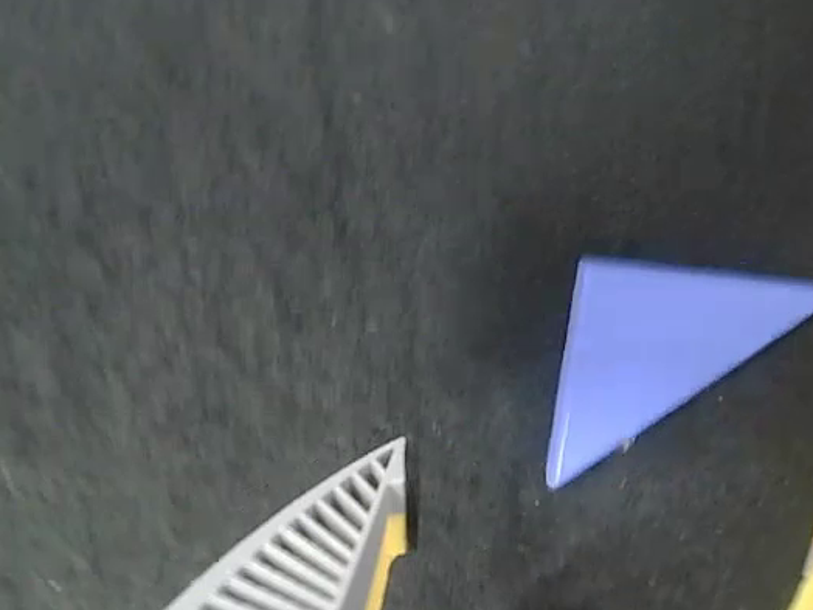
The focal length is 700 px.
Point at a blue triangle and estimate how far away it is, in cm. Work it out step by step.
Location: (655, 331)
Endpoints: (602, 258), (695, 393)
Size in pixels = √((695 − 602)² + (393 − 258)²) = 164 px
Actual size ≈ 3.1 cm
Distance from the camera = focal length × actual size / size in pixels = 700 × 3.1 / 164 = 13.2 cm
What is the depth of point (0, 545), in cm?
16.3
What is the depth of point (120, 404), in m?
0.152
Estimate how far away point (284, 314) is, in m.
0.145
